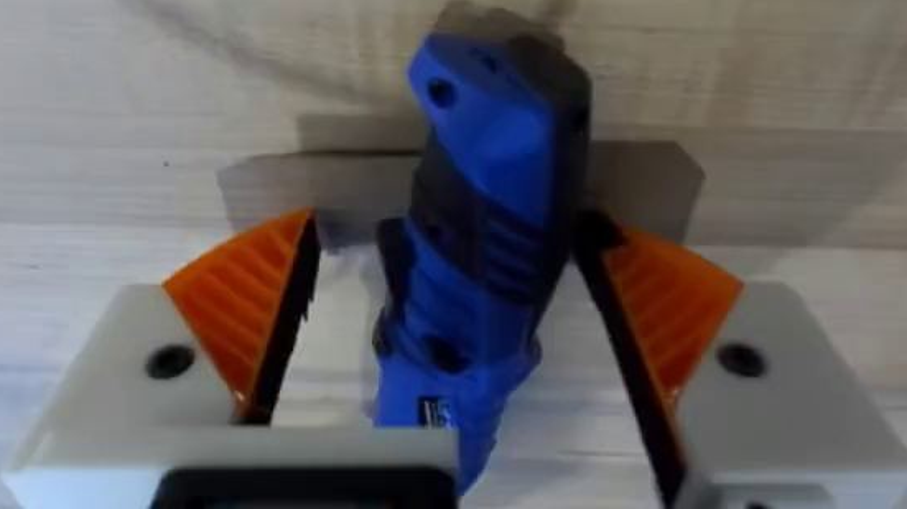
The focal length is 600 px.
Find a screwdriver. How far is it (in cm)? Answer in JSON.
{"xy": [478, 229], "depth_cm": 15.2}
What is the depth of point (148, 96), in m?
0.173
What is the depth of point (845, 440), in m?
0.093
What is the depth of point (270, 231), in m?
0.184
